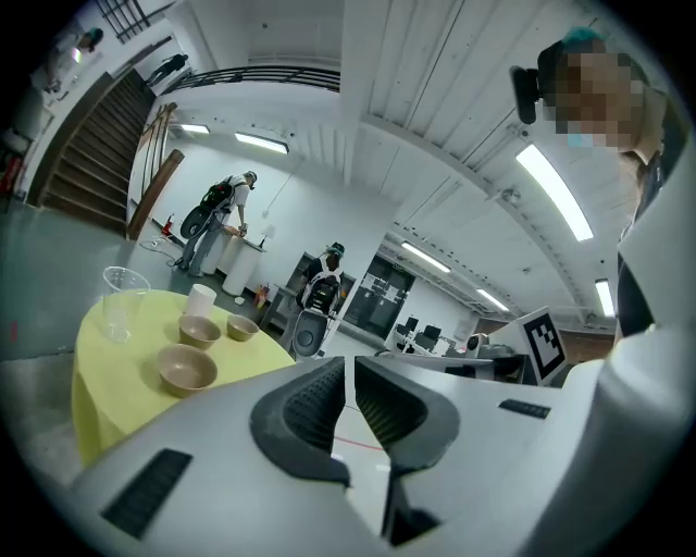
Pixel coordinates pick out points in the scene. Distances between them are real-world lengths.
What distance is there between the spot at <326, 180> and the spot at <350, 219>? Reply in plain English.
2.8 feet

From the camera's point of view, which is nearer: the spot at <397, 406> or the spot at <326, 180>? Reply in plain English.
The spot at <397, 406> sits closer.

How far off is the spot at <374, 176> from whoever took this picture? Reply in plain English.
7.6 feet, roughly.

How far away does the spot at <333, 231> sit from the point where this was shot? Reply in plain English.
Depth: 8.2 feet.

Check whether the spot at <444, 311> lies at a greater depth than the spot at <225, 146>. Yes or no?
yes

